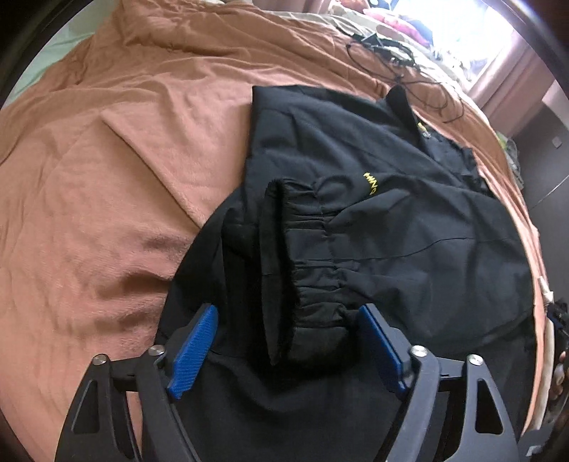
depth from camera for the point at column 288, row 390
4.0 in
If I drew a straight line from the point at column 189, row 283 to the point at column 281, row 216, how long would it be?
2.5 in
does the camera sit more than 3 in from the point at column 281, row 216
yes
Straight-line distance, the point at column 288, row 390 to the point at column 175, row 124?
10.0 in
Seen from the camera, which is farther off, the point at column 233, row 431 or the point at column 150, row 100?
the point at column 150, row 100
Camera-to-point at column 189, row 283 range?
4.4 in
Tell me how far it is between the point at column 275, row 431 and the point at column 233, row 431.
0.9 in
